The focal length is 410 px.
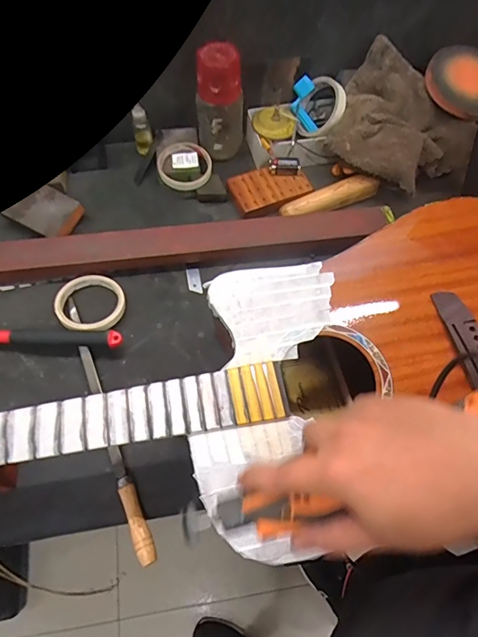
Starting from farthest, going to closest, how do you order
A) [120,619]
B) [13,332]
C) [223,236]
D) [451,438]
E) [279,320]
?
[120,619], [223,236], [13,332], [279,320], [451,438]

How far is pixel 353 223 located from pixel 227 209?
197 millimetres

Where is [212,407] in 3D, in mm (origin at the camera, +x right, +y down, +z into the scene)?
(-26, 86, 403)

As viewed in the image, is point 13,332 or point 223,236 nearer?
point 13,332

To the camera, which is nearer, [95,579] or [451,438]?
[451,438]

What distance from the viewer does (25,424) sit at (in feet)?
1.303

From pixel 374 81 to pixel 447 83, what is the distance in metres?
0.105

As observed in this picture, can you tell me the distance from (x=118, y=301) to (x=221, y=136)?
1.043 ft

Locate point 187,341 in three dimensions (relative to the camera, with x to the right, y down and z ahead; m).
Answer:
(-0.070, 0.031, 0.560)

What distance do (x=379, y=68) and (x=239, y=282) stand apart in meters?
0.413

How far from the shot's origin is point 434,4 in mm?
604

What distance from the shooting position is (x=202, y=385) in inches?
16.24

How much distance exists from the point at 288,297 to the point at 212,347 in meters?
0.144

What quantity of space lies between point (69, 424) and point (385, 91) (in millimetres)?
630

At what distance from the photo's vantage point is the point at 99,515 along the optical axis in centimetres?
47.4

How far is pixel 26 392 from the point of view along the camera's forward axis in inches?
20.50

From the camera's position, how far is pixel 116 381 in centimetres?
53.0

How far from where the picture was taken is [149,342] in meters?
0.561

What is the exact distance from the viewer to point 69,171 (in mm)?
688

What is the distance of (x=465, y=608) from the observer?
0.776ft

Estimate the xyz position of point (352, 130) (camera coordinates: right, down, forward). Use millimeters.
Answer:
(169, -281, 618)

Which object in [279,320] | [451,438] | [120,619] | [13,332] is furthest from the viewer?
[120,619]

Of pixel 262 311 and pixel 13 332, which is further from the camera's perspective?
pixel 13 332
